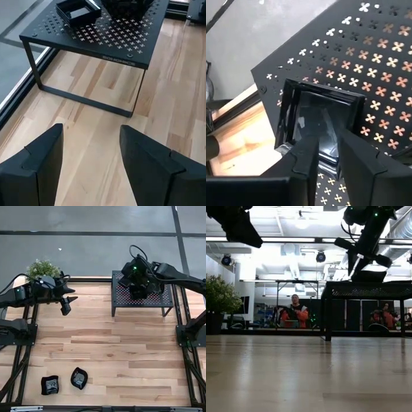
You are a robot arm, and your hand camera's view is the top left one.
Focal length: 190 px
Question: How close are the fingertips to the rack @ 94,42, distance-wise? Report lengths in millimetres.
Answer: The gap is 236 millimetres.

